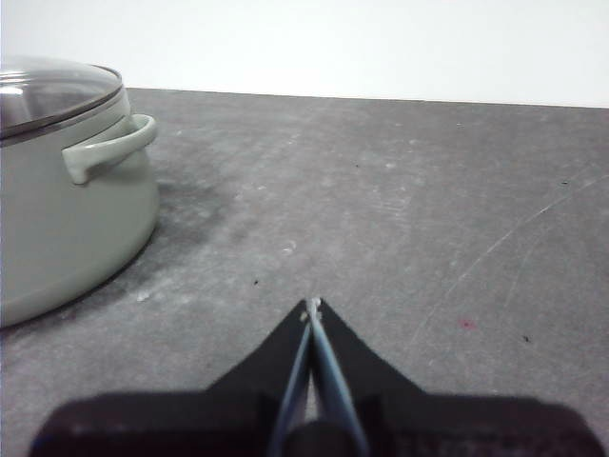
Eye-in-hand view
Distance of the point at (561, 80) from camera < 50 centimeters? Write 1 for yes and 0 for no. 0
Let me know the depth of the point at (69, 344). about 29.5 centimeters
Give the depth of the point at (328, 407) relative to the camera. about 9.9 centimeters
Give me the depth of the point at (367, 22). about 70.3 centimeters
